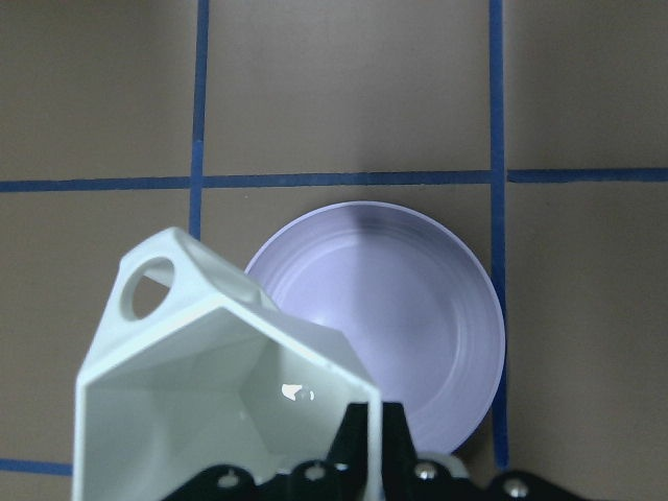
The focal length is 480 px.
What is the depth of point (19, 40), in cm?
42.5
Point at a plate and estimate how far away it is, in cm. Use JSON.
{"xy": [372, 270], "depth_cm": 36.7}
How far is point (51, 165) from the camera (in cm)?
41.5
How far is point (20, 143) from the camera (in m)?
0.420
